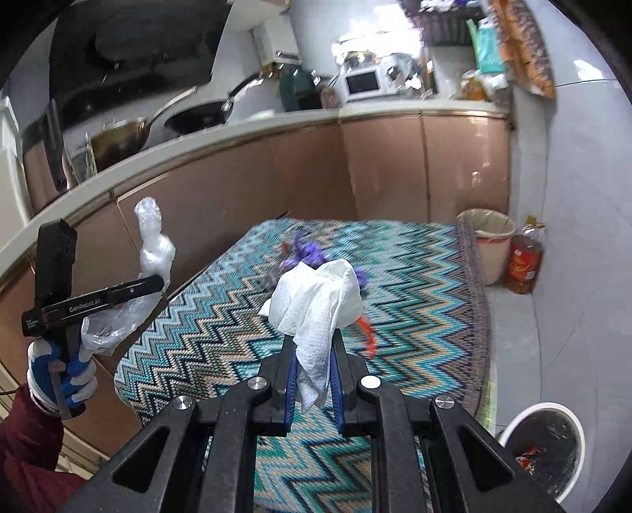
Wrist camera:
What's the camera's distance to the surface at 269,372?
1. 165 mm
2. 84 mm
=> 2.
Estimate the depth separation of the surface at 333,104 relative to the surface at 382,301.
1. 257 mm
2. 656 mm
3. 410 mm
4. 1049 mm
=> 4.
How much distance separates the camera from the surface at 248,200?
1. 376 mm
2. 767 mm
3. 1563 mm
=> 2.
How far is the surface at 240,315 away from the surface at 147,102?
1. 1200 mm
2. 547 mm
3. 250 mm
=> 1.
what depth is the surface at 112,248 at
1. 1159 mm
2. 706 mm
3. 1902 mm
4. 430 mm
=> 4.
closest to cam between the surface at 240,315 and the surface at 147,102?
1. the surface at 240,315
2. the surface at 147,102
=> 1.
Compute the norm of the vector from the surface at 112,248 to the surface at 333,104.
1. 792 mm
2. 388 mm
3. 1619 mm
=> 3.
